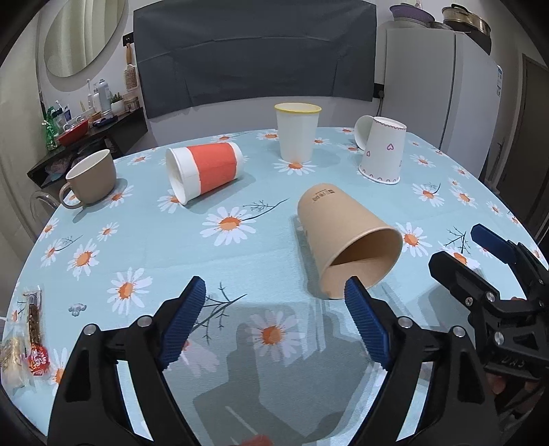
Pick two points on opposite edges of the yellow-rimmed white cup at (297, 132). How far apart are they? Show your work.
Real size ≈ 5.8 cm
Edges: (277, 130), (315, 135)
Size in pixels = √((315 − 277)² + (135 − 130)²) = 38 px
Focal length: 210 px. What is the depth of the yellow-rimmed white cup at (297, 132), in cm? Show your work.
Distance = focal length × real size / size in pixels = 210 × 5.8 / 38 = 32.1 cm
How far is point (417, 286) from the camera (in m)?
0.160
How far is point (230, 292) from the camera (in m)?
0.167
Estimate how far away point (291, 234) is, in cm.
21.5
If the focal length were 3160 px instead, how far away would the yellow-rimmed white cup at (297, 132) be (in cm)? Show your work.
Distance = focal length × real size / size in pixels = 3160 × 5.8 / 38 = 482.3 cm
